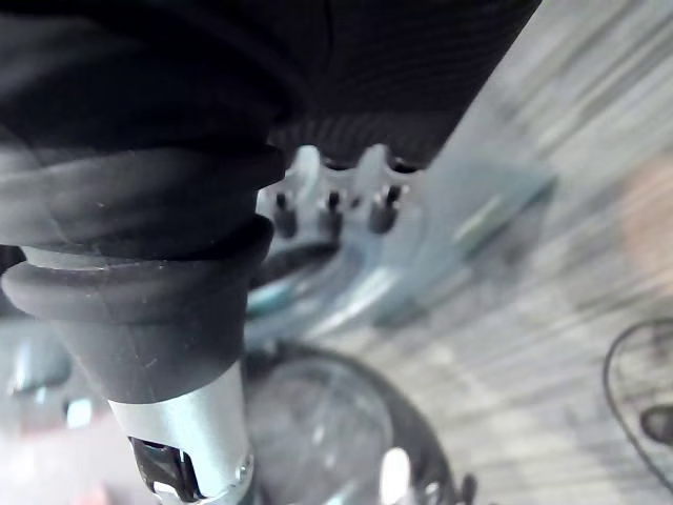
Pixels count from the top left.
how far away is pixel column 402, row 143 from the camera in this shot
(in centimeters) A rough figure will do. Around 8 cm
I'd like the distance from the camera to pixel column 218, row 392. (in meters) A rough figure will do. Around 0.07 m
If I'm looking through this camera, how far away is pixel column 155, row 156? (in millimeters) Around 49 mm
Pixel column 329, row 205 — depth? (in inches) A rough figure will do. Around 9 in
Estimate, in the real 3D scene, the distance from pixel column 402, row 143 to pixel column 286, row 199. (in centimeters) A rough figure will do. Around 10 cm
